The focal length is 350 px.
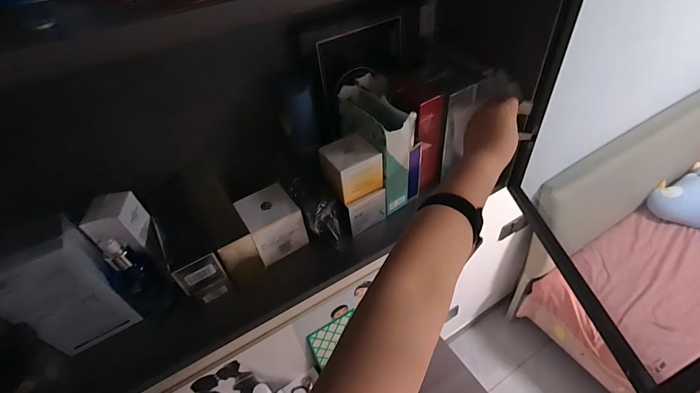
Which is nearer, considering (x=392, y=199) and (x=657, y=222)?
(x=392, y=199)

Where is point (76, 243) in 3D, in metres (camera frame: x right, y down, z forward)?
(-0.307, 0.053, 0.388)

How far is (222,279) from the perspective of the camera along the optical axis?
46.5cm

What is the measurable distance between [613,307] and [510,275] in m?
0.460

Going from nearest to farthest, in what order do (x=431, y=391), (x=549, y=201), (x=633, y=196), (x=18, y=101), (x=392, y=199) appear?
1. (x=18, y=101)
2. (x=392, y=199)
3. (x=431, y=391)
4. (x=549, y=201)
5. (x=633, y=196)

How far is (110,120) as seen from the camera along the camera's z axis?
537 millimetres

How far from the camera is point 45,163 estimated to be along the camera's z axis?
345 millimetres

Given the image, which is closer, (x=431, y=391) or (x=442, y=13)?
(x=442, y=13)

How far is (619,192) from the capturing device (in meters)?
1.744

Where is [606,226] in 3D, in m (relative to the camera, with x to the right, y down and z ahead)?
(1.328, 0.158, 1.790)

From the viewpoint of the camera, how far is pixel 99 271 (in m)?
0.429

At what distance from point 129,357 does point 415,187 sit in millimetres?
475

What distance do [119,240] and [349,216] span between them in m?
0.299

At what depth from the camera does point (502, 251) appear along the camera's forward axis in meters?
1.768

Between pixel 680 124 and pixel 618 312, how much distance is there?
104.7 cm

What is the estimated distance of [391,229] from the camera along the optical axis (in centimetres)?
59.7

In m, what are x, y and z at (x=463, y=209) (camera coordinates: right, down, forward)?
(0.132, 0.016, 0.403)

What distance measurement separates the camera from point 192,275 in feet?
1.430

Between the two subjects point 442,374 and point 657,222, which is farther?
point 657,222

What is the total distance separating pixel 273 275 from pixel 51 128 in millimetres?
326

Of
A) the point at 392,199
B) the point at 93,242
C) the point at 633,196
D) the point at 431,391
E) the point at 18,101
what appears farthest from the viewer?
the point at 633,196

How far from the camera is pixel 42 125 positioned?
35.9 centimetres

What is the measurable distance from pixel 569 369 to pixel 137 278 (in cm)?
204.1
